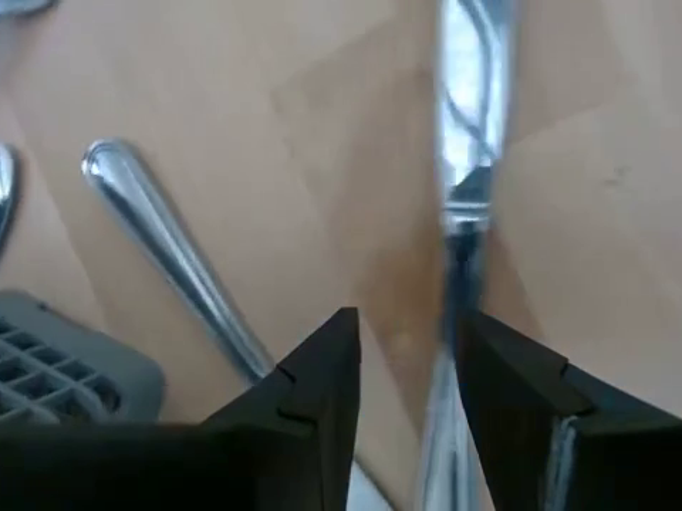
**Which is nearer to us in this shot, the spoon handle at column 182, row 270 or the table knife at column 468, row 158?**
Looks like the table knife.

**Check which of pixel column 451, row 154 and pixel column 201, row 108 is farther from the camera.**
Probably pixel column 201, row 108.

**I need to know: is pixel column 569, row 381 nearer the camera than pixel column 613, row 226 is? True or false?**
True.

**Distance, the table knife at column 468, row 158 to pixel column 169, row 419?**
About 14cm, straight-line.

